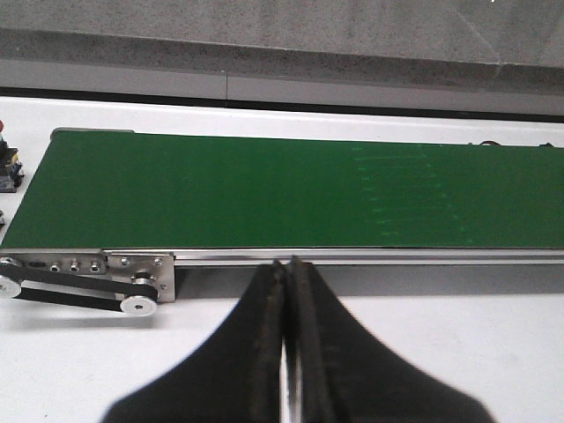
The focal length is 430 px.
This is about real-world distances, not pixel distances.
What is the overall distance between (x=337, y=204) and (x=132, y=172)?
7.57 inches

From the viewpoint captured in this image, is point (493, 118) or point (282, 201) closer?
point (282, 201)

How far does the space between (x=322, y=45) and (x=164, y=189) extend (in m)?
0.31

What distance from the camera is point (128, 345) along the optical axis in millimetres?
355

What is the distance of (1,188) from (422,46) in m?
0.55

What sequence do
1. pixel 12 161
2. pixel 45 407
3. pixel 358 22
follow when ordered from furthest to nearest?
pixel 358 22
pixel 12 161
pixel 45 407

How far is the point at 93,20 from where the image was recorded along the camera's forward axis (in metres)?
0.55

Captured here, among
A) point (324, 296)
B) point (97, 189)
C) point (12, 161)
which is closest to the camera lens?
point (324, 296)

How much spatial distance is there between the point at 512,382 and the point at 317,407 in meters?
0.38

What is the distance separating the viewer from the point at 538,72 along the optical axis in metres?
0.61

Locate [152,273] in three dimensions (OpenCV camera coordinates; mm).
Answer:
(-107, 67, 354)

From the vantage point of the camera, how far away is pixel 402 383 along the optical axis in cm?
6.4

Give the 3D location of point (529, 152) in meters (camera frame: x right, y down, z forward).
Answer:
(0.276, -0.045, 0.489)

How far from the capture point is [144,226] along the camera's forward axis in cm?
35.7

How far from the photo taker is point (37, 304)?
0.37 m

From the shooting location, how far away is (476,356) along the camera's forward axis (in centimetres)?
37.9

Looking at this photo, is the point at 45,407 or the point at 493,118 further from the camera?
the point at 493,118

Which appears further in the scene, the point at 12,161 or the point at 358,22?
the point at 358,22

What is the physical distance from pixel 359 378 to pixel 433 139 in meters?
0.59

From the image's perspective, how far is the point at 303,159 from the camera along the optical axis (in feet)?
1.45

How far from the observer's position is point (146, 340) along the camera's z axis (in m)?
0.36

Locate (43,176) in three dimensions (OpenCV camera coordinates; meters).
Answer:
(-0.212, -0.014, 0.387)

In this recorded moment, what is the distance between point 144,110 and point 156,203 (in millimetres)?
258
